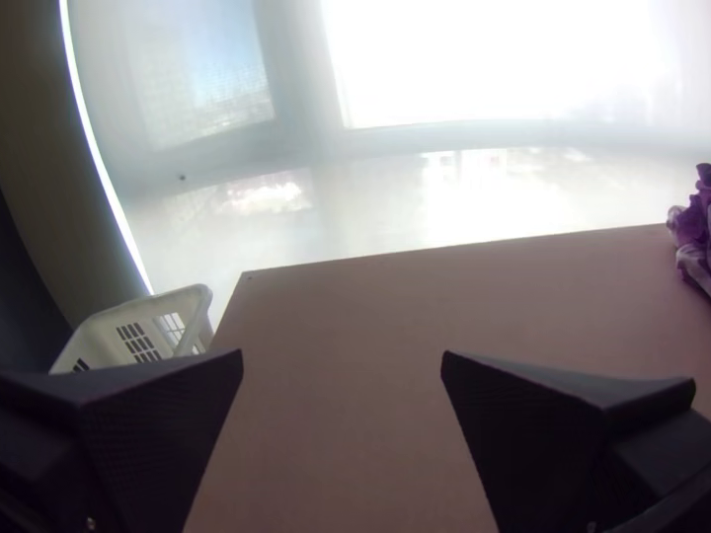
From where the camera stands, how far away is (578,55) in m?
0.54

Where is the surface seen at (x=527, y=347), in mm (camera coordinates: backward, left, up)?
(-392, -223, -104)

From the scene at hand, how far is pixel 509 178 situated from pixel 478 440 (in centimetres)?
74.4

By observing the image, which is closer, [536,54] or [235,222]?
[536,54]

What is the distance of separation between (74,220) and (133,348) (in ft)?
1.65

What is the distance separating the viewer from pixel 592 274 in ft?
1.59

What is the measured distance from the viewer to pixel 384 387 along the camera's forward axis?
38.1 cm

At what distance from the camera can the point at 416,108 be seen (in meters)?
0.64

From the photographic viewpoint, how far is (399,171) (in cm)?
71.1

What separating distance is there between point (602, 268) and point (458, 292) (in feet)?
0.94

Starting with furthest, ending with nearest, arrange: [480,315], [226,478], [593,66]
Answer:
[593,66] > [480,315] > [226,478]

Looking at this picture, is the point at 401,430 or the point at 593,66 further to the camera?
the point at 593,66

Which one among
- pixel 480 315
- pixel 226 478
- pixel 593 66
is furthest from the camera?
pixel 593 66

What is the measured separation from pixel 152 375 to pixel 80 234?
1.10 m

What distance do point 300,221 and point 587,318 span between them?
2.026 ft

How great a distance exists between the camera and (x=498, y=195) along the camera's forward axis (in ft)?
2.39

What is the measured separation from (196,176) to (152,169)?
124 millimetres

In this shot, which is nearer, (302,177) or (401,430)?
(401,430)

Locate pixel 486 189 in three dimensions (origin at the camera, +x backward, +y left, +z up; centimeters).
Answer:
(-72.2, -29.8, 17.6)

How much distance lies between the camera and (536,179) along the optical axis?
0.70 m

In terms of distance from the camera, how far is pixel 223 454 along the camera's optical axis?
1.046 feet

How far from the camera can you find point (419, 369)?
0.40m

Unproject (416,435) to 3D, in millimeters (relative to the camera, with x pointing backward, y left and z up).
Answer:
(-320, -65, -175)
